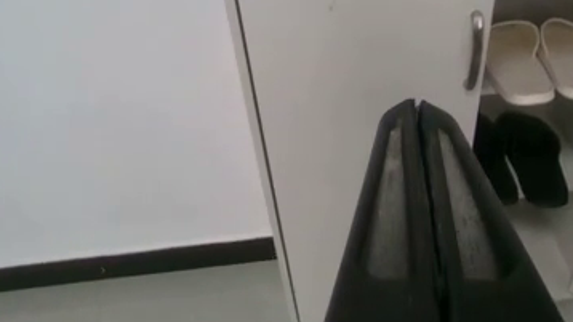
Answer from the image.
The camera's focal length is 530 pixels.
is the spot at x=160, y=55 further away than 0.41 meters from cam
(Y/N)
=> Y.
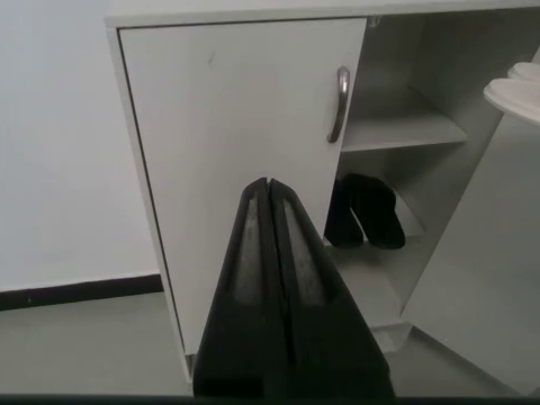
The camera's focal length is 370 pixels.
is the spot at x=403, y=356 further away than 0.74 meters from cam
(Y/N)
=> Y.
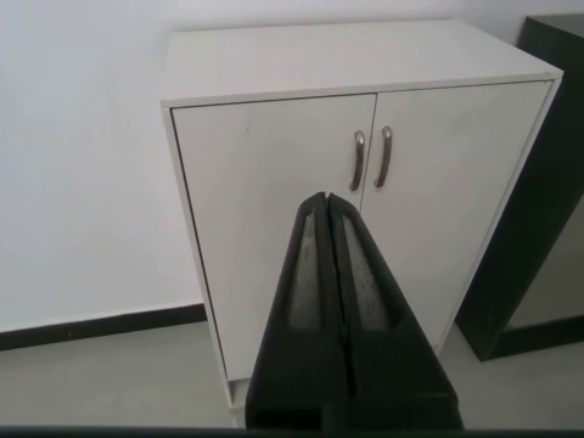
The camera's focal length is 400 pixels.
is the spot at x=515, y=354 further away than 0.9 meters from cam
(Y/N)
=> Y.
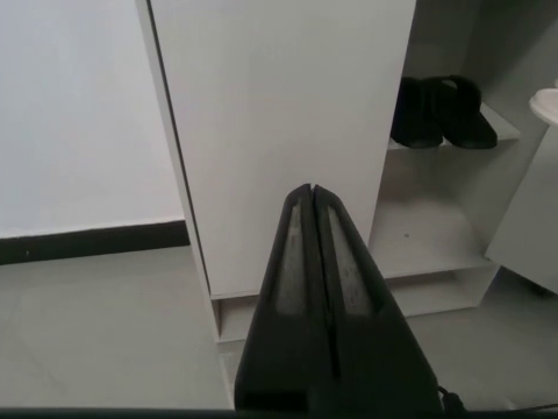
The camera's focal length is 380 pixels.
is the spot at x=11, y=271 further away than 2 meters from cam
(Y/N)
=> N.
